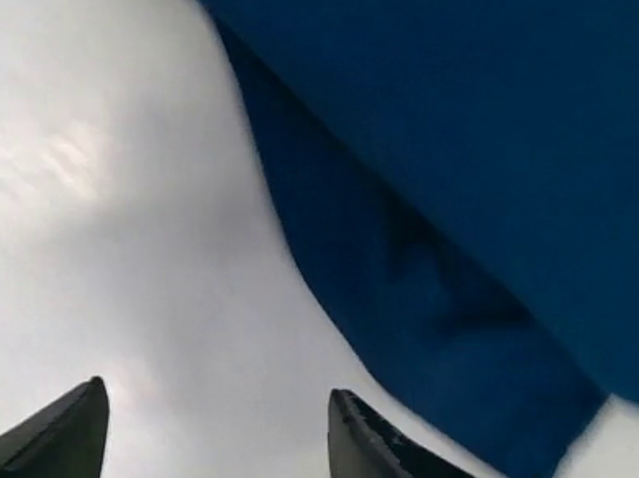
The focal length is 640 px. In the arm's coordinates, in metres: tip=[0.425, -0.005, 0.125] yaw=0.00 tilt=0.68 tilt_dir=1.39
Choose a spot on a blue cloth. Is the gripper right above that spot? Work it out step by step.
Blue cloth: at (508, 120)
Where the gripper would land: (189, 310)
Offset right in the image ≈ 0.128 m
Offset up in the image ≈ 0.076 m
Image right, in the arm's axes = (cos(yaw), sin(yaw)) = (cos(0.00), sin(0.00)) = (1.000, 0.000)
Image up, in the arm's axes = (-sin(yaw), cos(yaw)) = (0.000, 1.000)
Move = offset right × image right + offset up × image up = 0.128 × (1.000, 0.000) + 0.076 × (0.000, 1.000) = (0.128, 0.076) m
New position = tip + move = (0.425, -0.005) + (0.128, 0.076) = (0.553, 0.071) m
Distance to move = √(0.128² + 0.076²) = 0.149 m
Lined up (within 0.02 m)? 0.149 ≥ 0.02, so no
